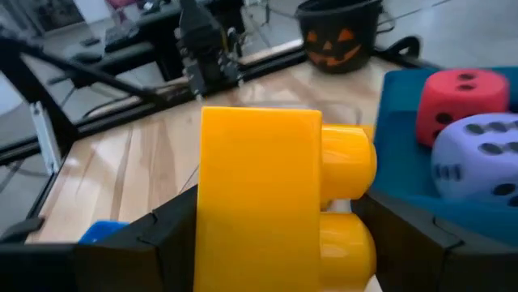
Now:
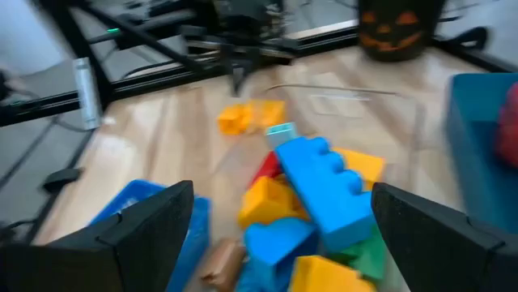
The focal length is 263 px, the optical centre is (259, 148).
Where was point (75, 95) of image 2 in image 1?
[35, 139]
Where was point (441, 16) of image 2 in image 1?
[377, 29]
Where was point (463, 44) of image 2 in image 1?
[399, 52]
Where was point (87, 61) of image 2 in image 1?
[39, 105]
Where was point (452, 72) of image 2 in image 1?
hidden
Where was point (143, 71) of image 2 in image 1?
[104, 108]
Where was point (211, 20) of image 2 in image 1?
[170, 50]
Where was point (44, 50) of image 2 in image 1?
[0, 94]
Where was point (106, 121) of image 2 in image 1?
[68, 162]
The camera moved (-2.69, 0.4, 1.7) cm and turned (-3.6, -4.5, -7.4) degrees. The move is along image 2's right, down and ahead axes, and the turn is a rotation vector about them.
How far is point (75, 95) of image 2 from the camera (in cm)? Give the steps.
Same point in image 1: (35, 139)
Lens distortion: small
With the camera's turn undone = (35, 139) rotated by (3.6, 4.5, 7.4) degrees = (71, 97)
Parallax in x = 71 - 75 = -4 px, too small to triangulate
Depth by eye ≈ 64.1 cm
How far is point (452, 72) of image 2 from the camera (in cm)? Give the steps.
Same point in image 1: hidden, so can't triangulate
Depth by eye ≈ 47.4 cm
